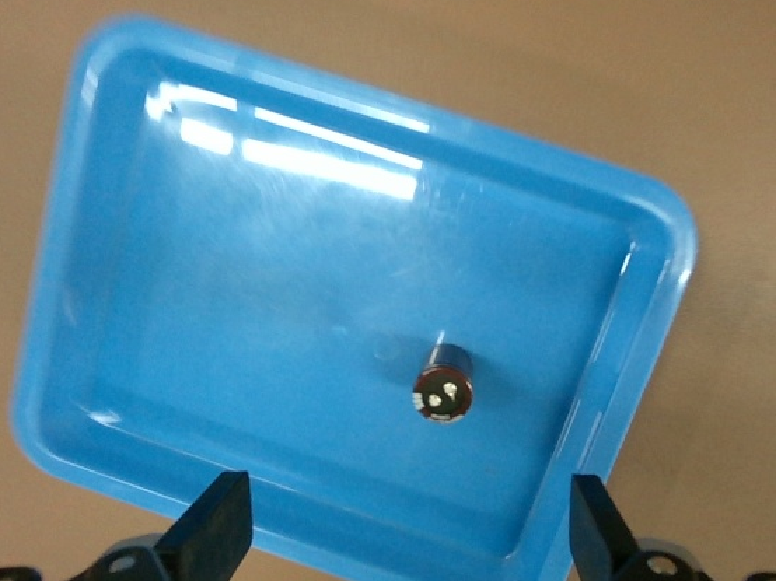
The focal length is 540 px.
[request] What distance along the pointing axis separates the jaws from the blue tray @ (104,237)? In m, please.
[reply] 0.152 m
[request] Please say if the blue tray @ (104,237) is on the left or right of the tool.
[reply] left
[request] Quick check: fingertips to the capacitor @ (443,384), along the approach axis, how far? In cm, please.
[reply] 10.3 cm
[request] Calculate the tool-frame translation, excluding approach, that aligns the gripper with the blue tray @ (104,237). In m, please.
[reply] 0.185 m to the left and 0.084 m up
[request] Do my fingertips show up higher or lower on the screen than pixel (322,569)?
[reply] higher
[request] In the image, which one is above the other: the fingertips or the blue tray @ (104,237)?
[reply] the blue tray @ (104,237)
